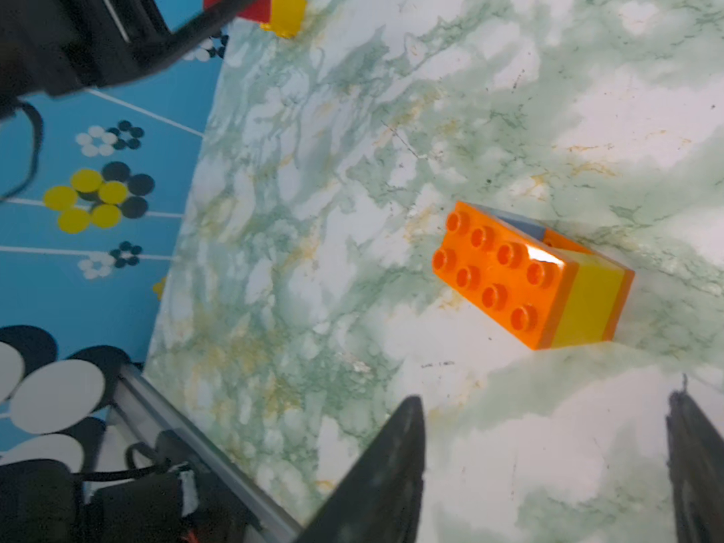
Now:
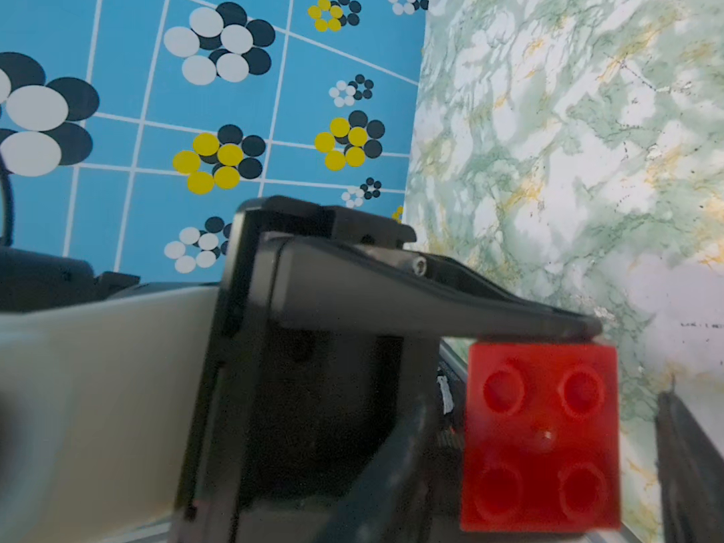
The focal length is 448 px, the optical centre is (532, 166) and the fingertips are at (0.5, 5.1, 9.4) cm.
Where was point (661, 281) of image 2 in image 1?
[410, 328]
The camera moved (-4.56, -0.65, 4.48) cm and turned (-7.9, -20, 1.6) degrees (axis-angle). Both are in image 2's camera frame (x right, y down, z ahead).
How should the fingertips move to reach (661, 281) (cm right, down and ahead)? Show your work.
Match in image 1: (410, 328)
Lens distortion: small
With the camera's turn undone = (410, 328) rotated by (7.9, 20, -1.6) degrees = (575, 258)
Parallax in x = 575 - 661 = -86 px
Pixels from centre = 575 - 532 = 43 px
Depth = (focal length * move right - pixels from centre * move ahead) / parallax = (448 * (-4.56) - 43 * 4.48) / (-86) = (-2042.88 - 192.64) / (-86) = -2235.52 / (-86) = 26.0 cm
Right of the camera: about 7.4 cm
Down from the camera: about 6.2 cm
From the fingertips = (right, down, depth) - fingertips = (7.4, 6.2, 26.0) - (0.5, 5.1, 9.4) = (6.9, 1.1, 16.6) cm
Between the fingers? no
